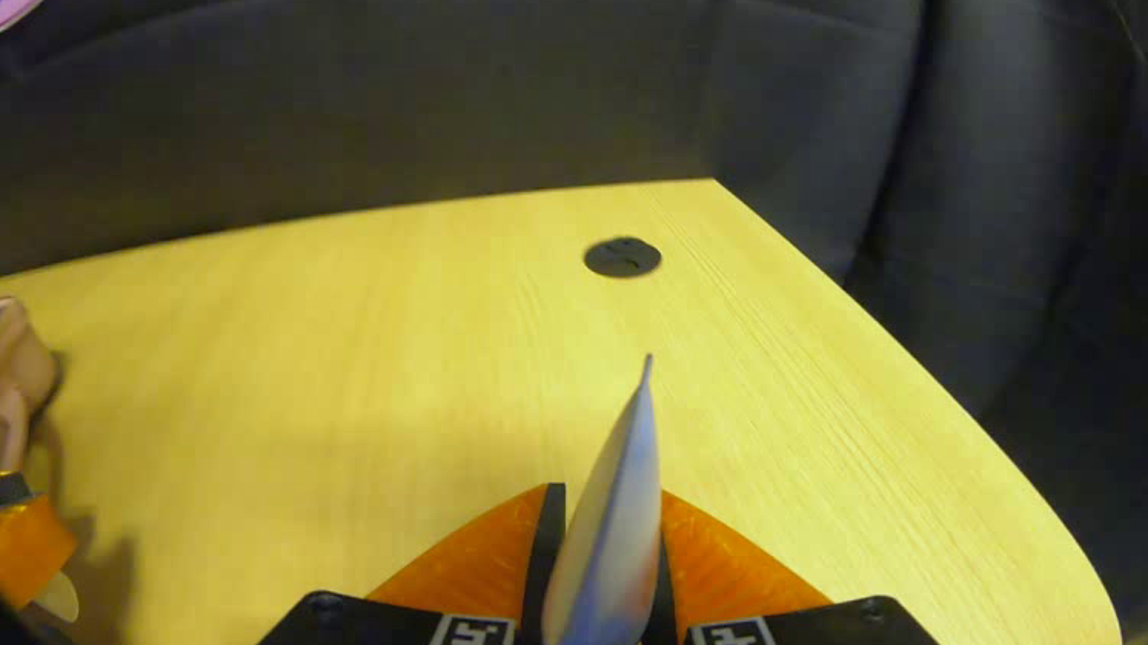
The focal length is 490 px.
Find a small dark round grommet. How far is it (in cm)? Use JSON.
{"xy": [621, 257], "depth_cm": 34.8}
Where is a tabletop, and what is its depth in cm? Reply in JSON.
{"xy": [343, 366], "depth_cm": 24.8}
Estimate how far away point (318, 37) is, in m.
0.279
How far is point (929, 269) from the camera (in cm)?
46.6
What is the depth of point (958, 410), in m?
0.203
